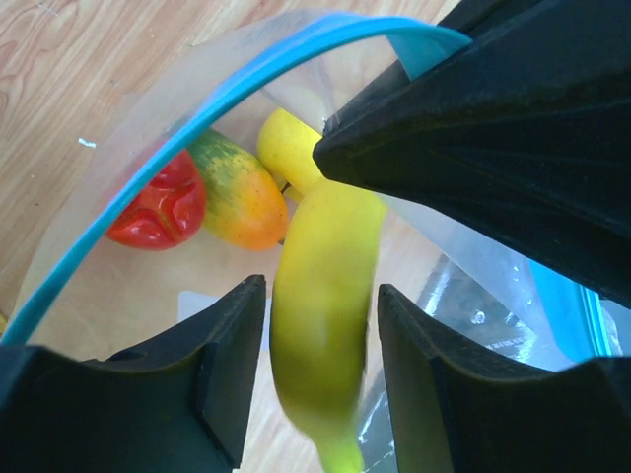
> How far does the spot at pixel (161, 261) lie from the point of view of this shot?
29.9 centimeters.
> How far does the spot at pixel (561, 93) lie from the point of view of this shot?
4.3 centimeters.
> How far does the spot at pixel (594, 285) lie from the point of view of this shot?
7.6 centimeters.
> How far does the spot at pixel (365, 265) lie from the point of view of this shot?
13.8 centimeters.
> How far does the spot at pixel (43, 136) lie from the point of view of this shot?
27.8 centimeters.
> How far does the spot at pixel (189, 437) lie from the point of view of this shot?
7.1 centimeters.
